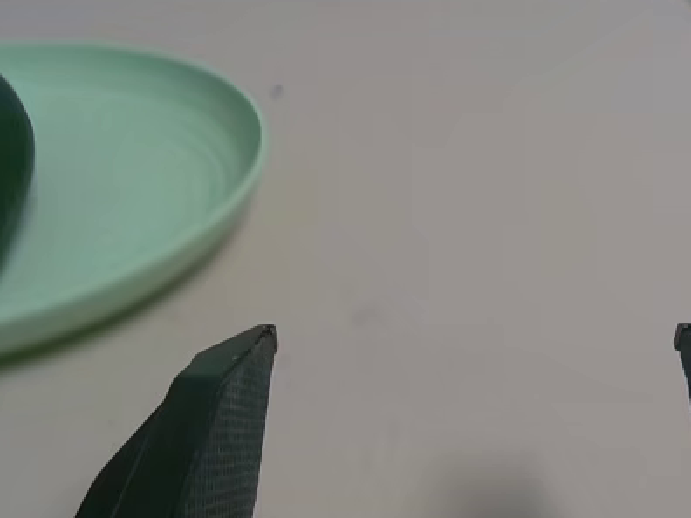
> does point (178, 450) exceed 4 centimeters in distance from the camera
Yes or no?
Yes
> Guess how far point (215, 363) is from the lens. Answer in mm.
Approximately 108 millimeters
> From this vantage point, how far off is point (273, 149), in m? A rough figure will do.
Approximately 0.27 meters
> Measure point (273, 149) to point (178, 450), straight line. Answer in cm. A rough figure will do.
Approximately 20 centimeters
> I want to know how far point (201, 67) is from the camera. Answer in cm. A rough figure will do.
Approximately 27 centimeters
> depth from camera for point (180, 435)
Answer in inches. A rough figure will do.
Approximately 4 inches
